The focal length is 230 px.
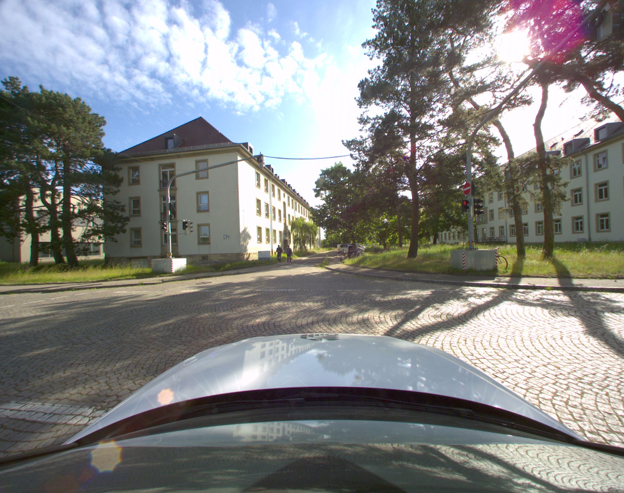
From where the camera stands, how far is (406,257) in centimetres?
1933

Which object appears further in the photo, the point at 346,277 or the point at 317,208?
the point at 317,208

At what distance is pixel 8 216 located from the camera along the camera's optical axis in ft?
57.7

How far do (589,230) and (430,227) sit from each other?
25.5 m

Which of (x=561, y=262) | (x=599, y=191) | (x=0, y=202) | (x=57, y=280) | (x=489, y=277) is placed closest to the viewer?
(x=489, y=277)

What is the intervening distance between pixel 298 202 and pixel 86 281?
42.4m

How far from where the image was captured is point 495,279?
892cm

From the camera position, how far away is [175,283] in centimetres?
1155

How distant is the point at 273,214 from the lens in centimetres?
3601

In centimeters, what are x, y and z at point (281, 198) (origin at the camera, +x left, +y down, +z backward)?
(593, -768, -3939)

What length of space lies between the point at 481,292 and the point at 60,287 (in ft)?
60.0

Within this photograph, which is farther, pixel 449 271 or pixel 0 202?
pixel 0 202

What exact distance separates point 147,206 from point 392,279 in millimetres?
27697

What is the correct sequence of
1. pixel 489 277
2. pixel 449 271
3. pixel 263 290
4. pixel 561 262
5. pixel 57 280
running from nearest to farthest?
pixel 263 290, pixel 489 277, pixel 449 271, pixel 561 262, pixel 57 280

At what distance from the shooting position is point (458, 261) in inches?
434

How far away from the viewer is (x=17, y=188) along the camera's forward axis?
60.8 feet

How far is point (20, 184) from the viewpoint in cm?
1784

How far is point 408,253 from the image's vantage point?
19.0 meters

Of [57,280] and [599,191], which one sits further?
[599,191]

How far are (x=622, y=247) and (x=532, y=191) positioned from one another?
47.8ft

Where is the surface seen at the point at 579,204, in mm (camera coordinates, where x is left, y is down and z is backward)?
(-33077, -5035, -29396)

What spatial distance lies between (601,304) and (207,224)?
26.9m

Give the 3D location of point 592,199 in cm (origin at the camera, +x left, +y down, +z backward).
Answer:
(-3283, -532, -2778)
